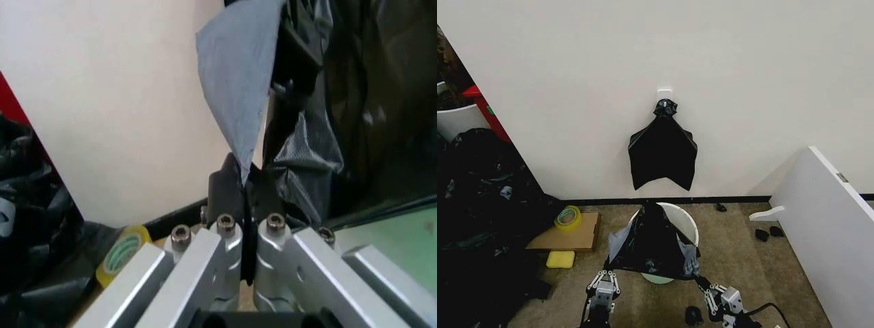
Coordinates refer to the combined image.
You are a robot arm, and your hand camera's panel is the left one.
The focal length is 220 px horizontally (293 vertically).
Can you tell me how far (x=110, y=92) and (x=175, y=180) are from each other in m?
0.221

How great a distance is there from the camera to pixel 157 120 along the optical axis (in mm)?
527

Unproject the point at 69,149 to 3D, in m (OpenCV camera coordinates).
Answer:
(-0.361, -0.030, 0.531)

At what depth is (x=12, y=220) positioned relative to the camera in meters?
0.508

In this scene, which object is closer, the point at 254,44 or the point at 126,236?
the point at 254,44

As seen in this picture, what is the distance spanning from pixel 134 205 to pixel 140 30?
1.088 ft

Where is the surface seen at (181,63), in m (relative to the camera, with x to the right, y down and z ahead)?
(-0.082, -0.170, 0.487)

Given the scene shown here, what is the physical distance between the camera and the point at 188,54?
1.580ft

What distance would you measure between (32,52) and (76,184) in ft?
0.785

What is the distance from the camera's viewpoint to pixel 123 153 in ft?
1.798

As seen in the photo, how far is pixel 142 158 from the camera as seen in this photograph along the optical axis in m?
0.557

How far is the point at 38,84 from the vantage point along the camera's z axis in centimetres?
47.4

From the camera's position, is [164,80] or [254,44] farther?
[164,80]

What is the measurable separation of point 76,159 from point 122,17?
0.922 feet

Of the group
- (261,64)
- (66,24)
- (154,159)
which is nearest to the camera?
(261,64)

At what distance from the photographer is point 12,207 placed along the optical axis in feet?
1.683

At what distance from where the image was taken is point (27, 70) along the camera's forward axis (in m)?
0.463

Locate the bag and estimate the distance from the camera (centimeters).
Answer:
[235,88], 10.9 centimeters
